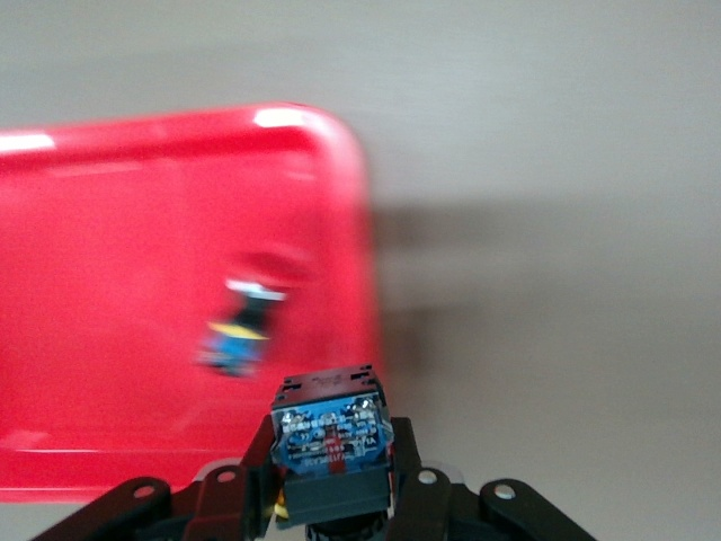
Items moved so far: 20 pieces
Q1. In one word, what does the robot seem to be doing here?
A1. Picking

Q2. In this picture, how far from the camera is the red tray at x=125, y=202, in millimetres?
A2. Maybe 290mm.

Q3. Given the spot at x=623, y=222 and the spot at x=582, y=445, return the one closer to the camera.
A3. The spot at x=623, y=222 sits closer.

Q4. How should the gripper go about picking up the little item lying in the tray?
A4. Close on it gently from both sides and lift it straight up.

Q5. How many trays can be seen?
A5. Just one

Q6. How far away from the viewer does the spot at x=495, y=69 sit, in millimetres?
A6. About 249mm.

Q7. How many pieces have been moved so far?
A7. 20 pieces

